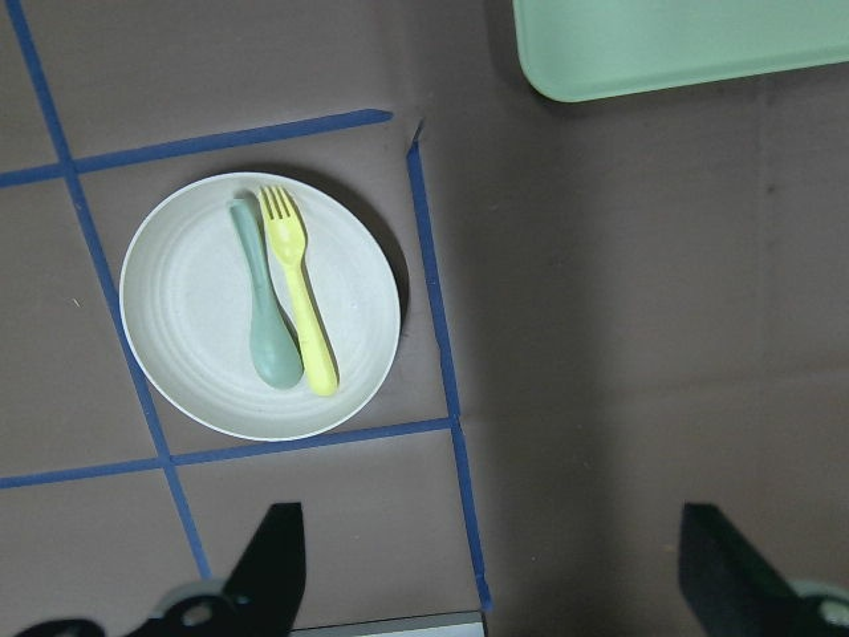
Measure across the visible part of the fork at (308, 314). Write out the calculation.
True size ≈ 16.0 cm
Edges: (273, 187), (331, 394)
Size in the image = √((331 − 273)² + (394 − 187)²) = 215 px
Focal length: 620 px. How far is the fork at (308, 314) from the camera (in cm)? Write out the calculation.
Depth = focal length × true size / size in the image = 620 × 16.0 / 215 = 46.1 cm
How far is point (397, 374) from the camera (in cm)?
48.5
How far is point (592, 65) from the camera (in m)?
0.41
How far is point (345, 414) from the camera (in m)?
0.47
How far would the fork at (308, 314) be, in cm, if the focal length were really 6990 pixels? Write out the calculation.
Depth = focal length × true size / size in the image = 6990 × 16.0 / 215 = 520.2 cm
